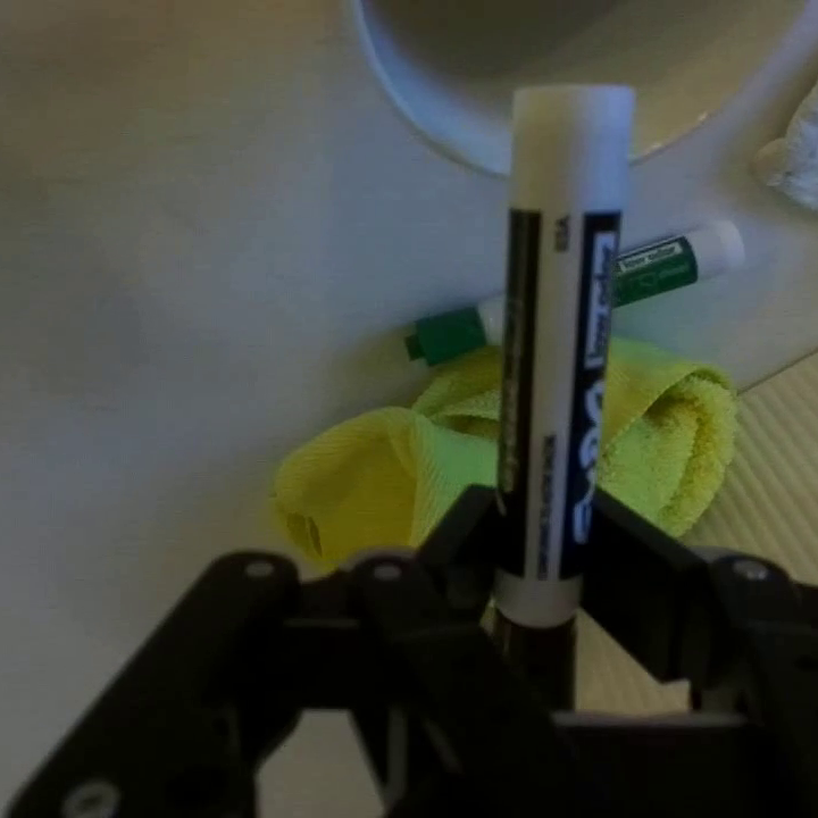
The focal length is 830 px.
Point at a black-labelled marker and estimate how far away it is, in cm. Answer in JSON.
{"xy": [569, 117], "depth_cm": 11.5}
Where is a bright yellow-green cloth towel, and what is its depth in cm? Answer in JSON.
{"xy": [372, 481], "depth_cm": 30.7}
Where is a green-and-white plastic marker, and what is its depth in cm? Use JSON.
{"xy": [695, 257], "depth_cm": 29.0}
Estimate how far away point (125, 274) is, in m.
0.273
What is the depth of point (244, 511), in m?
0.363
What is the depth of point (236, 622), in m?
0.110
